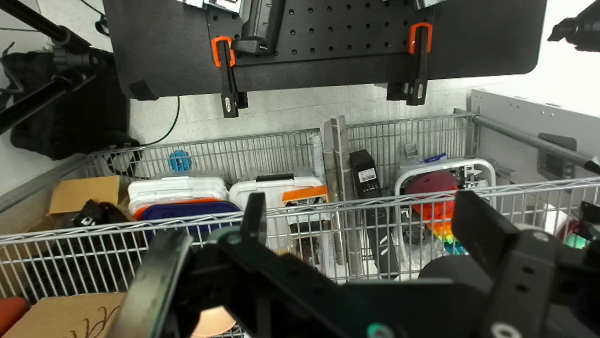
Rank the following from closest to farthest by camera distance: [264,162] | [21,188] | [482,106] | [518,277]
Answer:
[518,277], [21,188], [482,106], [264,162]

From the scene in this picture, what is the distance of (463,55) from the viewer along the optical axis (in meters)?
0.487

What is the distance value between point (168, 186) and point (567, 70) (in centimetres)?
129.0

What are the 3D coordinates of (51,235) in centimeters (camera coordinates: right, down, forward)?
(-45.4, 12.3, 63.1)

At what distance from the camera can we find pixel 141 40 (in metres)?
0.484

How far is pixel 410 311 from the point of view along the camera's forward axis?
8.4 centimetres

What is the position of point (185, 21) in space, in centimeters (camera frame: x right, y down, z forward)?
(-15.6, -20.3, 47.5)

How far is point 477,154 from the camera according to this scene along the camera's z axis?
118.5 centimetres

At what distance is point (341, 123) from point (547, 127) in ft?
1.762

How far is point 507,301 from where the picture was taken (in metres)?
0.077

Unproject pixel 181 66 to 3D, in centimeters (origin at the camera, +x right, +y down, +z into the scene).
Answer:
(-17.0, -14.7, 49.6)

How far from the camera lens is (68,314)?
61.2 centimetres

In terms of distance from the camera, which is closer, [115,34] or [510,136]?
[115,34]

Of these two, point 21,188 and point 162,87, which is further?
point 21,188

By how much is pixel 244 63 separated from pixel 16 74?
28.59 inches

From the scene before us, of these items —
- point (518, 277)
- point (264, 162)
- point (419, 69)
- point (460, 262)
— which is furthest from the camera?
point (264, 162)

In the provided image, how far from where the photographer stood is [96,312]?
610 mm

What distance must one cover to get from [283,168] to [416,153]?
47.1 centimetres

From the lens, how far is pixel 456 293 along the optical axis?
3.56 inches

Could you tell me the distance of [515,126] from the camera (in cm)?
94.9

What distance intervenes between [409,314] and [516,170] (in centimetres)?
106.7

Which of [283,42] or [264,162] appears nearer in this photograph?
[283,42]

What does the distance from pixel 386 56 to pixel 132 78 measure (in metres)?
0.367
